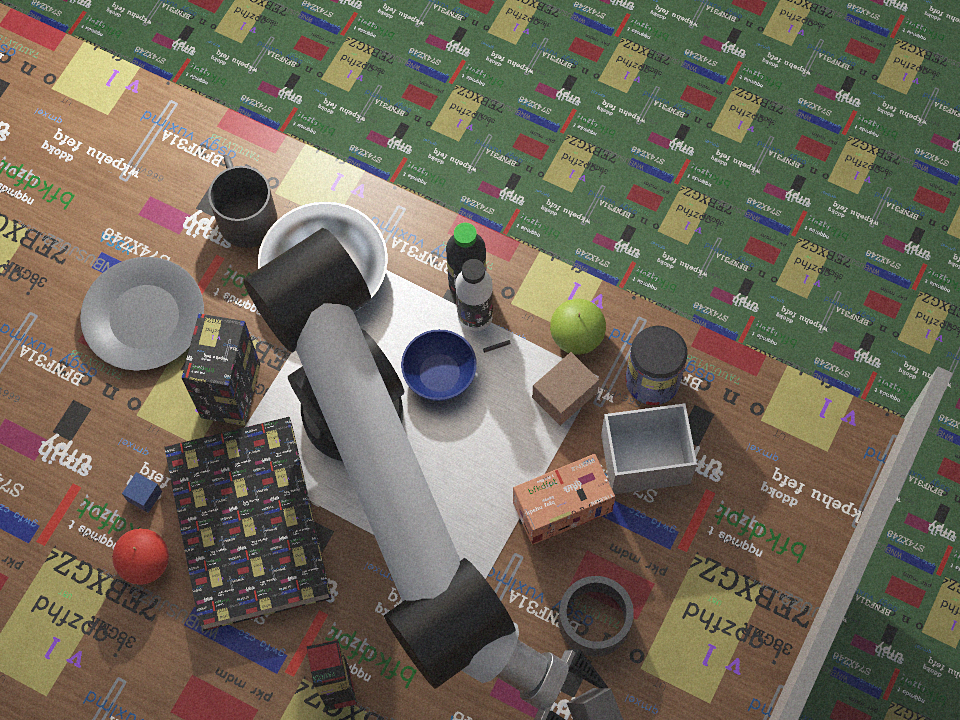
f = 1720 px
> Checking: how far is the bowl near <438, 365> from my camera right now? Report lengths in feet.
approx. 7.7 ft
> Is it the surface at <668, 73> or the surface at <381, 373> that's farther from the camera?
the surface at <668, 73>
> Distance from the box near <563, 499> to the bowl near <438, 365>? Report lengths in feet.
approx. 0.9 ft
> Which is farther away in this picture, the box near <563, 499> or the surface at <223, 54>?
the surface at <223, 54>
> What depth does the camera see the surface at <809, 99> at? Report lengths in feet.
approx. 11.1 ft
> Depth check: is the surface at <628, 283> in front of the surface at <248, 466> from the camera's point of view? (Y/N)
N
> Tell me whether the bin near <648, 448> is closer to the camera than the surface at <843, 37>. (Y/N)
Y
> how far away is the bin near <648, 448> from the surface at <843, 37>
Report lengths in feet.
approx. 4.7 ft
